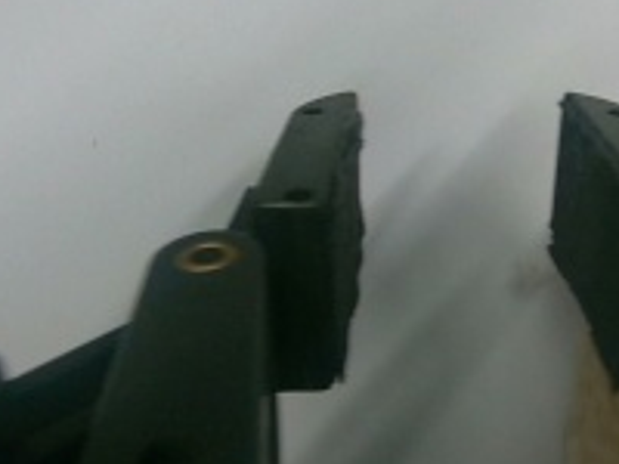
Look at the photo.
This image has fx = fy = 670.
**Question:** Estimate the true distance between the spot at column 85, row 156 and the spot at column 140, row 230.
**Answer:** 0.019 m.

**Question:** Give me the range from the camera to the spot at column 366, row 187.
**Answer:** 0.123 m.

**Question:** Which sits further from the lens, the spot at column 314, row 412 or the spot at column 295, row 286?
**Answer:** The spot at column 314, row 412.

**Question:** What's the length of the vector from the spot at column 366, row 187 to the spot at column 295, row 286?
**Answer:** 0.045 m.

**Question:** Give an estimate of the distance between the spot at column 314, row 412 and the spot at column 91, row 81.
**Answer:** 0.077 m.

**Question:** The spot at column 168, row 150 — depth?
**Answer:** 0.130 m.

